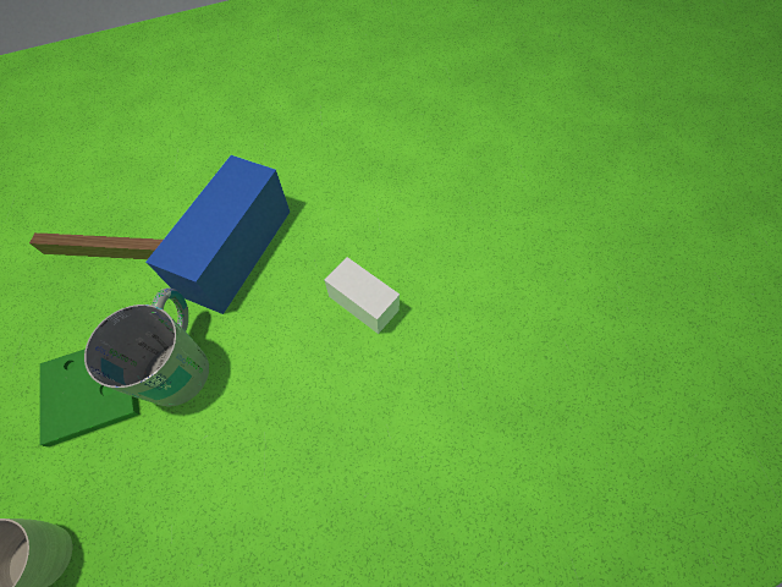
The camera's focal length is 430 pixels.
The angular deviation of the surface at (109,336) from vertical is 2 deg.
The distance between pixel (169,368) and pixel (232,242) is 13.3 cm.
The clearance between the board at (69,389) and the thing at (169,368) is 0.5 cm.
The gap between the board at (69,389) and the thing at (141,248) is 9.3 cm.
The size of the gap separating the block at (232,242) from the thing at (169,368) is 0.8 cm.
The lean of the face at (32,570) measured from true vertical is 1 deg.
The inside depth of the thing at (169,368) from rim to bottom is 7.9 cm.
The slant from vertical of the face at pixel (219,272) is 0 deg.
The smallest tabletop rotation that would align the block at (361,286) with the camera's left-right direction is 39 deg.
